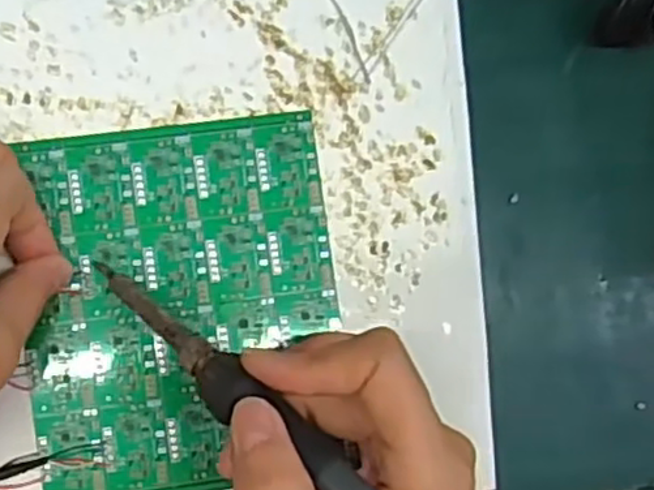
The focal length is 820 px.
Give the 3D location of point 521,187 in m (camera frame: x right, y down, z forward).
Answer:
(0.079, -0.023, 0.356)

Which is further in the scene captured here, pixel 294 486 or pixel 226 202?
pixel 226 202

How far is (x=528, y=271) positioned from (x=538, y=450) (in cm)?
7.4

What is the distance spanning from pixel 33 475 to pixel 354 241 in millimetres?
157

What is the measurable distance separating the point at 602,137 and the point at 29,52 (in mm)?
238

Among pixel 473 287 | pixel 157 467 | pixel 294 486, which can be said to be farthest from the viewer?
pixel 473 287

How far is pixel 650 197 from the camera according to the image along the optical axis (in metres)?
0.373

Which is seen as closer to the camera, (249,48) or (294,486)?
(294,486)

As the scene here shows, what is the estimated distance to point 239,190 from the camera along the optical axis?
1.073 feet

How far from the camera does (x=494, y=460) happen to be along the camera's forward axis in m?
0.339

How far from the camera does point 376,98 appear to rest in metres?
0.346

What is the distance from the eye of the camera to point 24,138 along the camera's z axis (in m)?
0.310

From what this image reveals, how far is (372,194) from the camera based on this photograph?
34.0cm

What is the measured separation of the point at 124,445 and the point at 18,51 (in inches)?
6.31

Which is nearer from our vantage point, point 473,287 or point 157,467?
point 157,467

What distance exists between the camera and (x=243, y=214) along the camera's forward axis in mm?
327

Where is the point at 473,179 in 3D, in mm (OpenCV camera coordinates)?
(59, -26, 351)

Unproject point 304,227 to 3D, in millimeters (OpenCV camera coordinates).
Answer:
(-9, -7, 331)

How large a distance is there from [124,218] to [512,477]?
189 mm

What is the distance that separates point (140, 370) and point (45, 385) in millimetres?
37

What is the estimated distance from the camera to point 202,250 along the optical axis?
0.321 metres

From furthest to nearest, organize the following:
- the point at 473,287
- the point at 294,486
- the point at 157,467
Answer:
the point at 473,287
the point at 157,467
the point at 294,486

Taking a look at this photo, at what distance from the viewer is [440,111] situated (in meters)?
0.350
